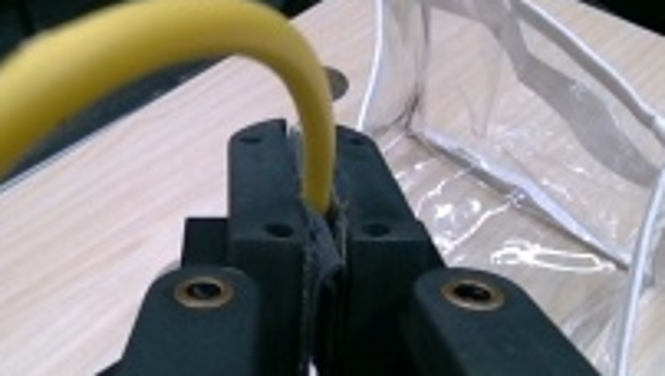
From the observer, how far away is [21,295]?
0.465 meters

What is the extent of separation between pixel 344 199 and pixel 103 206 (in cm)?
46.0

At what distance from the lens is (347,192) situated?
94 millimetres

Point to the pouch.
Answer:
[528,126]

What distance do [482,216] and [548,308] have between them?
7.8 cm

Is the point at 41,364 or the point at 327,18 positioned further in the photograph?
the point at 327,18

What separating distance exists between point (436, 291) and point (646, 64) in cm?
61.6

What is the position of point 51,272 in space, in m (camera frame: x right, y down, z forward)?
(-0.195, 0.059, 0.478)

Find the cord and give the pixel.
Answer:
[80,64]

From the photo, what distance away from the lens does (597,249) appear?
1.624 feet

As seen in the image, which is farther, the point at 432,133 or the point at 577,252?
the point at 432,133

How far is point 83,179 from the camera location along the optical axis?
53.6 cm

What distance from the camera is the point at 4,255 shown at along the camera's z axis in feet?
1.596

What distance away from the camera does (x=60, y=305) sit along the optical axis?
0.461 meters

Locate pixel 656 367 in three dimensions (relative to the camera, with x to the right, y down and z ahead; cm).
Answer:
(18.4, 10.2, 44.5)

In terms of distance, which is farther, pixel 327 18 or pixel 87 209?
pixel 327 18

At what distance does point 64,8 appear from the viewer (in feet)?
5.841

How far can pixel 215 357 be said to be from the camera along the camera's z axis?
6.4cm

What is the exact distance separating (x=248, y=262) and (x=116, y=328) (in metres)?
0.398
